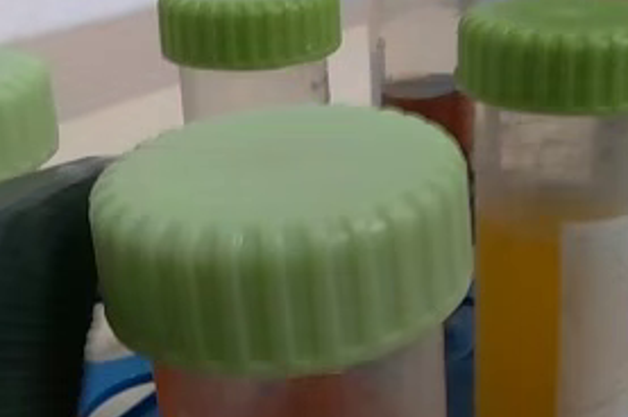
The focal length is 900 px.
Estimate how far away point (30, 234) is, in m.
0.077
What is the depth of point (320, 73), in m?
0.170
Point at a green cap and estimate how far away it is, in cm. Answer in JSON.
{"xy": [291, 241], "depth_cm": 7.0}
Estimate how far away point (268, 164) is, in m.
0.083
